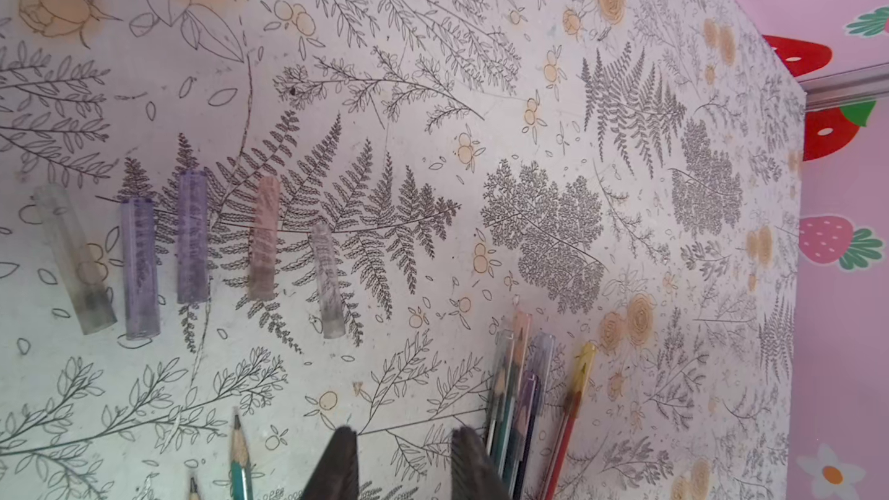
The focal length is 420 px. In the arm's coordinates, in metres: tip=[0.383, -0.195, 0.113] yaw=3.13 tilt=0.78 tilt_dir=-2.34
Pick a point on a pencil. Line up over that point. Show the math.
Pencil: at (240, 457)
Where the gripper would land: (280, 347)
Offset right in the image: about -0.017 m
Offset up in the image: about -0.037 m
Image right, in the arm's axes = (cos(yaw), sin(yaw)) = (cos(3.13), sin(3.13)) = (-1.000, 0.012)
Image up, in the arm's axes = (-sin(yaw), cos(yaw)) = (-0.012, -1.000)
Move = offset right * image right + offset up * image up = -0.017 * (-1.000, 0.012) + (-0.037) * (-0.012, -1.000) = (0.017, 0.037) m
Target = tip + move = (0.383, -0.195) + (0.017, 0.037) = (0.400, -0.158) m
Length of the move = sqrt(0.017^2 + 0.037^2) = 0.041 m
Lined up already (within 0.02 m)? 0.041 >= 0.02, so no
